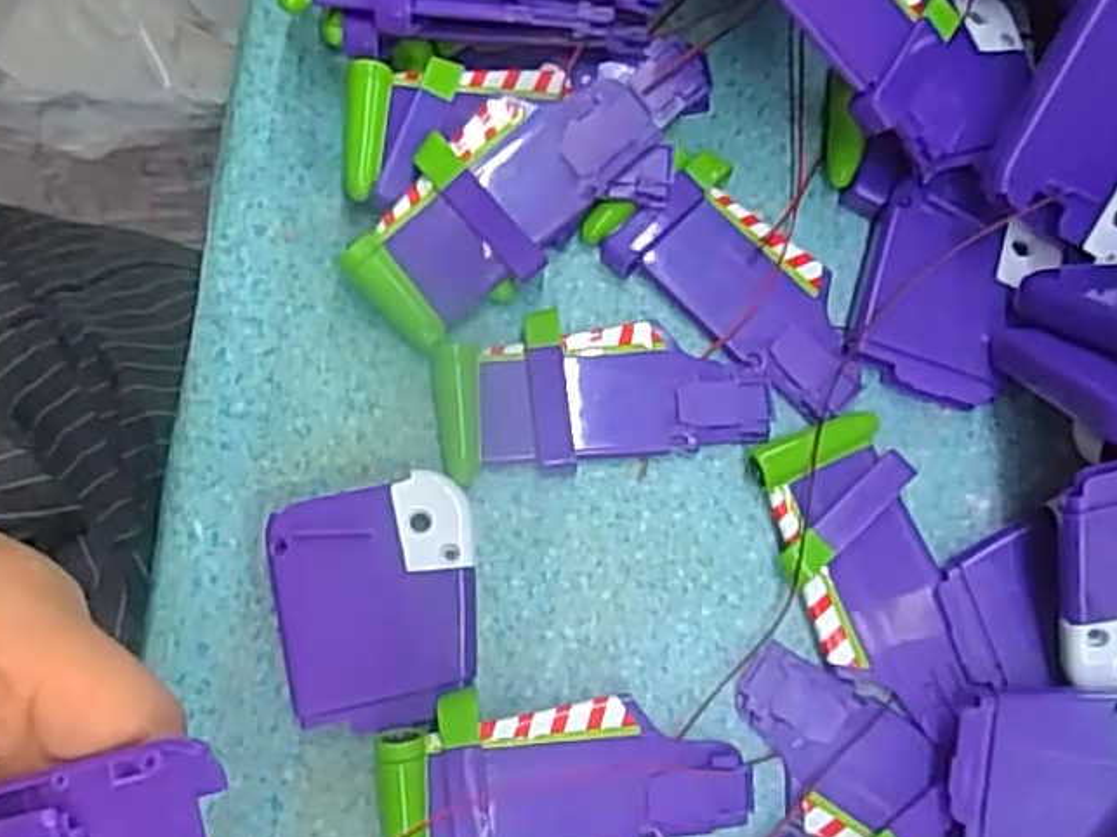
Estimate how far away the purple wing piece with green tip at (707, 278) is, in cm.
29.6
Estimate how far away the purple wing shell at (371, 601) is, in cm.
27.2
